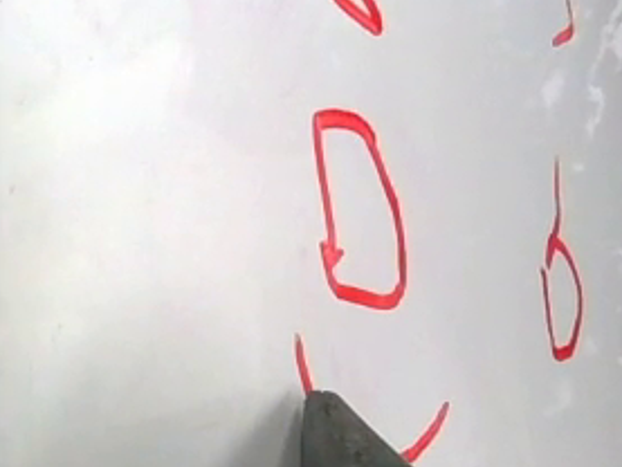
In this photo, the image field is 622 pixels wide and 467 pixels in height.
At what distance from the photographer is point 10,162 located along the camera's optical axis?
0.100m

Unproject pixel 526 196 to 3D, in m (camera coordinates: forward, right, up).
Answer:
(0.238, 0.049, 0.008)

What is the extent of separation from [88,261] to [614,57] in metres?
0.240

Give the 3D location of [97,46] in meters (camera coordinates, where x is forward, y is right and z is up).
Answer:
(0.113, -0.025, 0.022)

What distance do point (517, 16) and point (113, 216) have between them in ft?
0.508

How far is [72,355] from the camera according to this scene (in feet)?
0.342

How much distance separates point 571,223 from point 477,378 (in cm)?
7.7

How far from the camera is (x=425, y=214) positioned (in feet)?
0.617

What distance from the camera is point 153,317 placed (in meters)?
0.117

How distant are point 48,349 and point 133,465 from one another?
19 mm

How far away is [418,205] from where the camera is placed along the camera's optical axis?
18.6 cm

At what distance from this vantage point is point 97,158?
0.365 feet

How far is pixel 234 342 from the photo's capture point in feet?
0.428

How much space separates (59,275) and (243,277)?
35mm

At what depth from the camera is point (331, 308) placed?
15.4cm

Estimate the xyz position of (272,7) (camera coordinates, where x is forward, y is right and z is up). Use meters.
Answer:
(0.147, -0.006, 0.033)

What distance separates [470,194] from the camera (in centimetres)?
20.8

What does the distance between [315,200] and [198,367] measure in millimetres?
40
